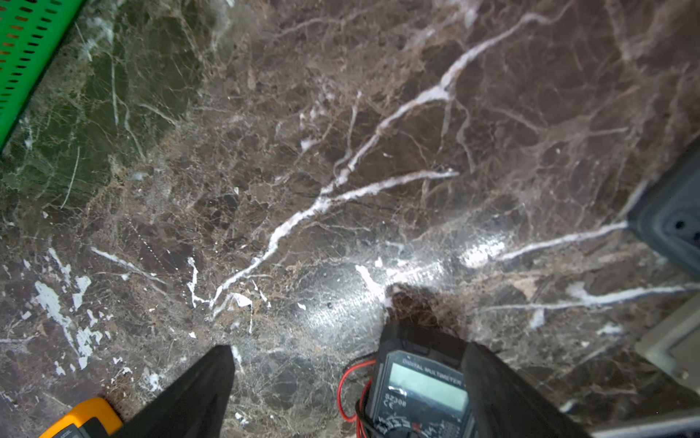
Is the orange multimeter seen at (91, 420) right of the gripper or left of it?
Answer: left
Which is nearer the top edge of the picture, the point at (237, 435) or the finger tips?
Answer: the finger tips
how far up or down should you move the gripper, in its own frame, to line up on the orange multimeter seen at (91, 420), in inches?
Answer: down by 8.2
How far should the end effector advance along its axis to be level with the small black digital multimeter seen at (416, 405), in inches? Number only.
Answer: 1.1
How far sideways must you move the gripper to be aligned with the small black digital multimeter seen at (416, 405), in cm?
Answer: right by 4.3
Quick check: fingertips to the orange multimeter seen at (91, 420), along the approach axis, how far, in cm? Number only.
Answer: 8.0
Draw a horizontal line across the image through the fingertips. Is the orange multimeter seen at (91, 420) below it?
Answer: yes
